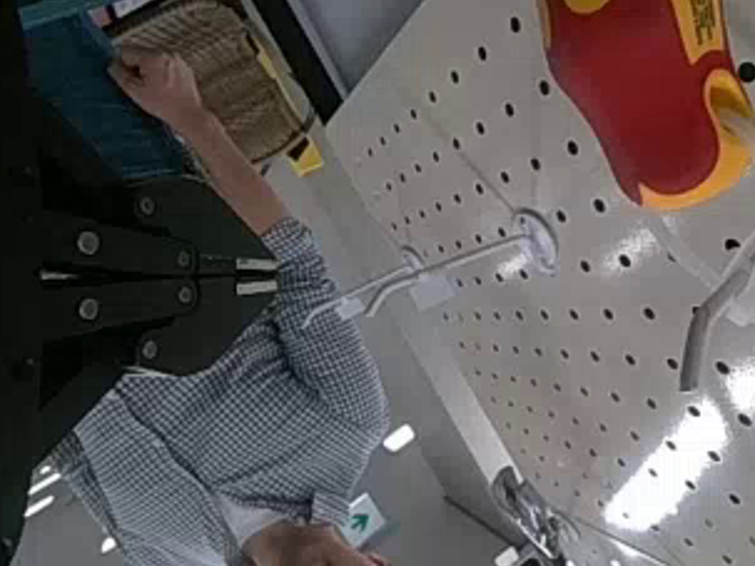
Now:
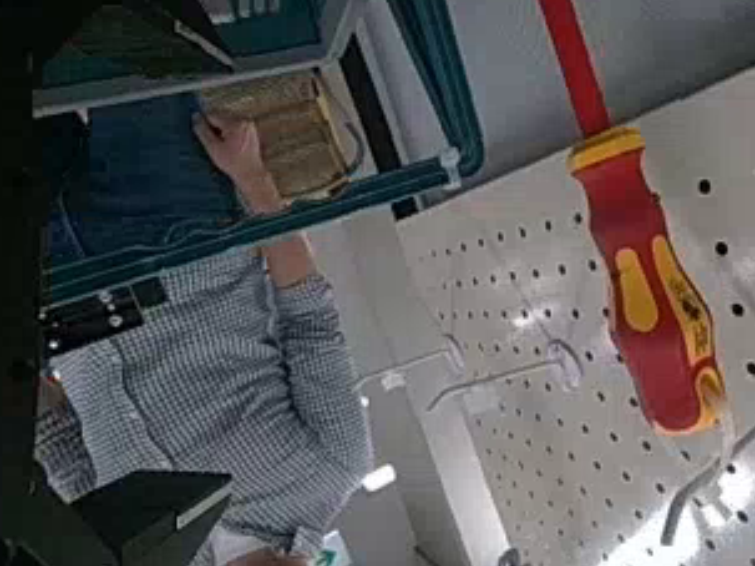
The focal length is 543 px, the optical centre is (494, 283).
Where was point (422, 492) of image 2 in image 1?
[442, 444]
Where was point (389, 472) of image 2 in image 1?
[408, 431]
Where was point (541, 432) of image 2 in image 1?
[527, 333]
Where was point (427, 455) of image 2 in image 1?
[440, 406]
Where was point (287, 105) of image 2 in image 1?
[226, 66]
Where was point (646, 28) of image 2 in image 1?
out of view
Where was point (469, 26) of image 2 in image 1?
out of view
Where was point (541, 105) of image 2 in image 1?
out of view
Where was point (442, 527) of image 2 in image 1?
[467, 473]
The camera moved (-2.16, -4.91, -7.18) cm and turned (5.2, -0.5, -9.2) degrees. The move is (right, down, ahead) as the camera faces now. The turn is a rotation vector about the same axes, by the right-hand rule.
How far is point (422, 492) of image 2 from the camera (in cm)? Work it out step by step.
Same point in image 1: (442, 444)
Lens distortion: small
With the camera's turn undone = (442, 444) rotated by (-5.2, 0.5, 9.2) degrees = (415, 488)
Disparity in x = 415 − 422 = -7 px, too small to triangulate
Depth by eye ≈ 257.8 cm
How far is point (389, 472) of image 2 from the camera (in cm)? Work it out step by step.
Same point in image 1: (408, 431)
Lens distortion: small
With the camera's turn undone = (408, 431) rotated by (-5.2, 0.5, 9.2) degrees = (383, 469)
Disparity in x = 383 − 389 = -6 px, too small to triangulate
Depth by eye ≈ 293.0 cm
